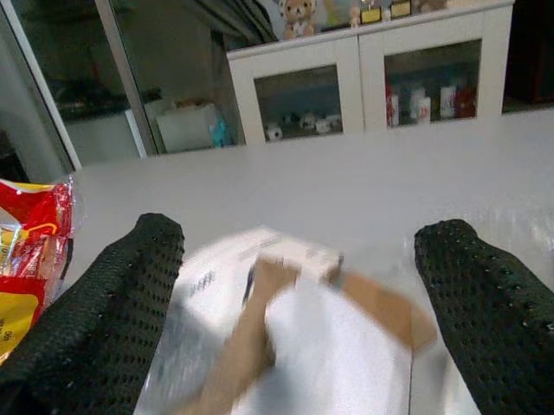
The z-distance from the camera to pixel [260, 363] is 165 mm.
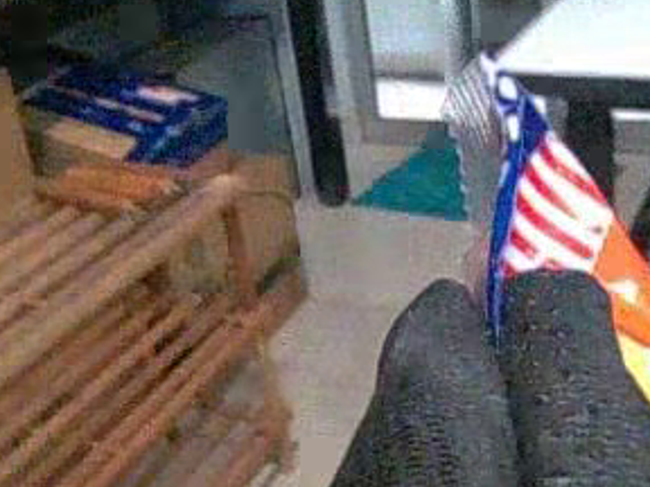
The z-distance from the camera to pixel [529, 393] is 71 mm.
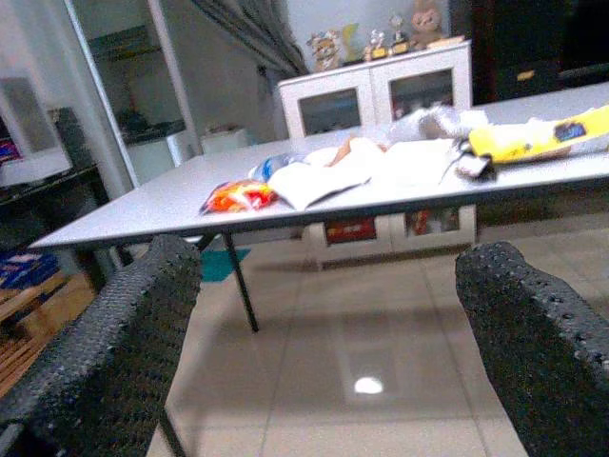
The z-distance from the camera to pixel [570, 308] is 65 mm.
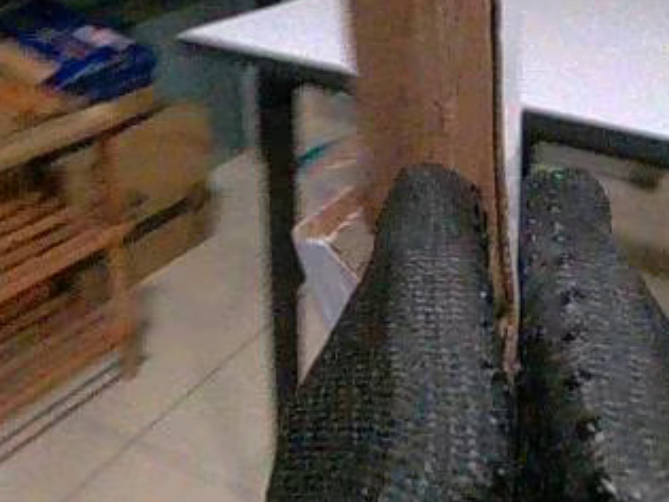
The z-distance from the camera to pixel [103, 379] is 1394 mm.
